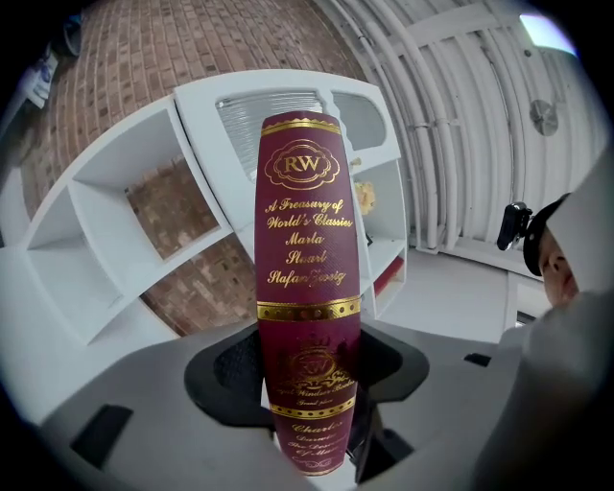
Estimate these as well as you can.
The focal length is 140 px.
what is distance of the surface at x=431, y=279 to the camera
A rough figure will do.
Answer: About 100 centimetres
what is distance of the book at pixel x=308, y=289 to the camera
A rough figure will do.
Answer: About 7 centimetres
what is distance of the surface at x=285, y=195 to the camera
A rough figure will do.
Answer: About 7 centimetres
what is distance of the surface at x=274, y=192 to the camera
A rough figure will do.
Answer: About 8 centimetres
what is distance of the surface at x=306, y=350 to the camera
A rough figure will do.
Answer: About 7 centimetres
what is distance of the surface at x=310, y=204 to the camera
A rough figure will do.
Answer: About 7 centimetres
